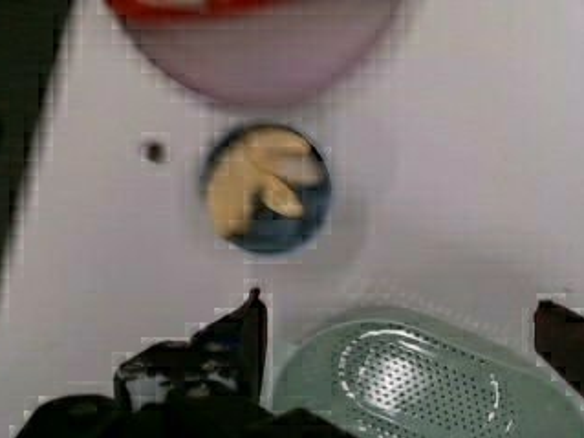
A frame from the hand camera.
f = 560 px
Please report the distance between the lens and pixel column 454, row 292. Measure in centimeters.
47.9 cm
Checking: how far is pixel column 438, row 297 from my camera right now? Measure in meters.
0.483 m
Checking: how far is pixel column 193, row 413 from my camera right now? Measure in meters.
0.096 m
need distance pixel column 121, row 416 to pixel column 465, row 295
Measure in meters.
0.420 m
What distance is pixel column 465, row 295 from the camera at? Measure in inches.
18.8 in
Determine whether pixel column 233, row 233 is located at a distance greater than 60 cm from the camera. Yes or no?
no
